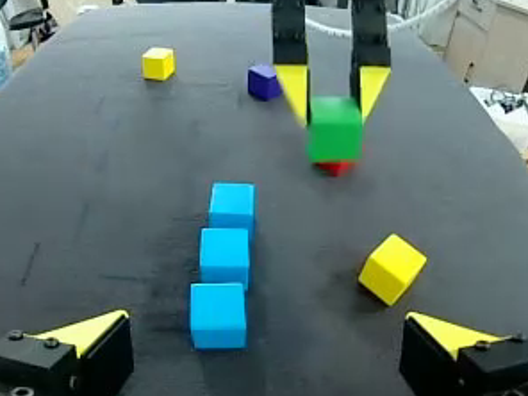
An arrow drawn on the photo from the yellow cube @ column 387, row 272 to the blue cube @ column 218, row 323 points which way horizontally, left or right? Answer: Left.
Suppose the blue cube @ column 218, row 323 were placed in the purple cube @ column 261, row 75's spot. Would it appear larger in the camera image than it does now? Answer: No.
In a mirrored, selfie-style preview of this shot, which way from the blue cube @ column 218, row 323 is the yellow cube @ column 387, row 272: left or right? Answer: Left.
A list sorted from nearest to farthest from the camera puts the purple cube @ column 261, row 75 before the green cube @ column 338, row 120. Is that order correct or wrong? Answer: Wrong.
